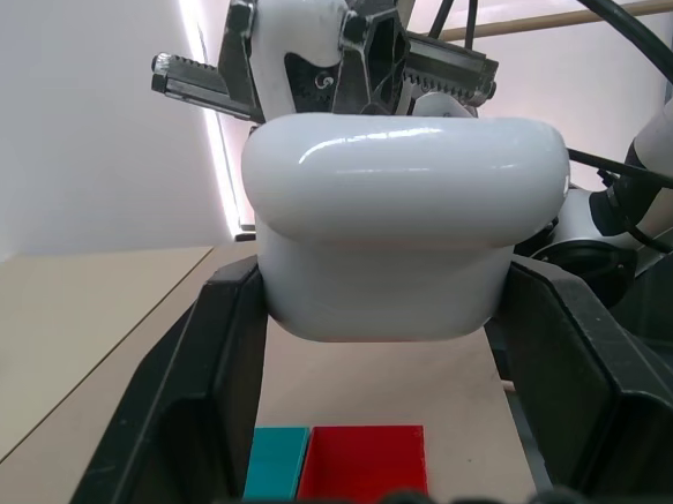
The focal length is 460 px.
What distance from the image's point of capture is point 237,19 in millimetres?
100

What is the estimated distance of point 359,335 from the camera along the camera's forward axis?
95 mm

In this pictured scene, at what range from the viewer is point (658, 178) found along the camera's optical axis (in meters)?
0.252

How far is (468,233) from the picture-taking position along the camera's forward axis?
0.072 meters

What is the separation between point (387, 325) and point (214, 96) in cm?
8.9

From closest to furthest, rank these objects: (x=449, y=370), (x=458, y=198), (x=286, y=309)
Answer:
1. (x=458, y=198)
2. (x=286, y=309)
3. (x=449, y=370)

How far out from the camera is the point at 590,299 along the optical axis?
0.242ft

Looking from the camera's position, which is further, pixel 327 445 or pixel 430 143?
pixel 327 445

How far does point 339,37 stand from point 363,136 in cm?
4.3

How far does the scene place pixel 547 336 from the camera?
74 mm

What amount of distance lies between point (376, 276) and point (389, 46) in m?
0.061

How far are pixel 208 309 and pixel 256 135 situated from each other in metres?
0.029

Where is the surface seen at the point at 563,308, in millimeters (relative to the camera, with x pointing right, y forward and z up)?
(36, 72, -9)

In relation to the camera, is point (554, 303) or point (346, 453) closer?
point (554, 303)

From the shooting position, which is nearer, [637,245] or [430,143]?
[430,143]

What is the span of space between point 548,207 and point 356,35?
0.058m

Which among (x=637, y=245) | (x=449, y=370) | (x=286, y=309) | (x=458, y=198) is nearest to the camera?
(x=458, y=198)

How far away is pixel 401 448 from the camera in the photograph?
28.1 cm

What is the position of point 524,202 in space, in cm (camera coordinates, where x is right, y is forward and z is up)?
(2.9, 7.0, 0.8)

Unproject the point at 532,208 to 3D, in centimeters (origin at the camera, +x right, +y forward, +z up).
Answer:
(3.0, 7.0, 0.7)

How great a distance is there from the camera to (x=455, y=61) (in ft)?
0.462

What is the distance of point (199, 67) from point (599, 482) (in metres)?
0.138

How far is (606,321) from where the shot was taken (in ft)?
0.224
